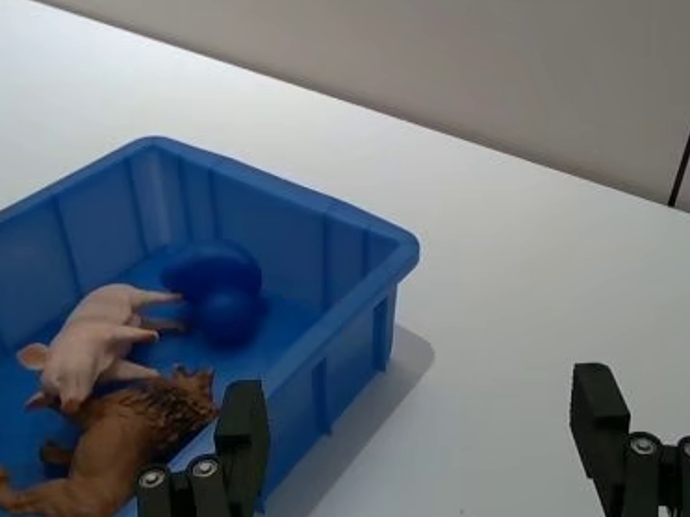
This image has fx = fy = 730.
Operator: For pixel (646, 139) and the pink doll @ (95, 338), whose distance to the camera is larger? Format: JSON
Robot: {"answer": "pixel (646, 139)"}
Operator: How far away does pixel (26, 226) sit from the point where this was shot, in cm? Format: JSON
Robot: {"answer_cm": 35.7}
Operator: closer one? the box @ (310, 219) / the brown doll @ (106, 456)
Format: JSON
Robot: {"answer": "brown doll"}
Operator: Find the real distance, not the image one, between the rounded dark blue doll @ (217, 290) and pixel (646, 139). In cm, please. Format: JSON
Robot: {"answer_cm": 30.6}
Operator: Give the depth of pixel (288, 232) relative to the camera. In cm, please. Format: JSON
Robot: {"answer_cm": 37.8}
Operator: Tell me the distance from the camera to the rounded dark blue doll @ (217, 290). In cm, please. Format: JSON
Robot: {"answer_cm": 37.3}
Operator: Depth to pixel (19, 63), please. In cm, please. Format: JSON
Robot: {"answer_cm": 64.1}
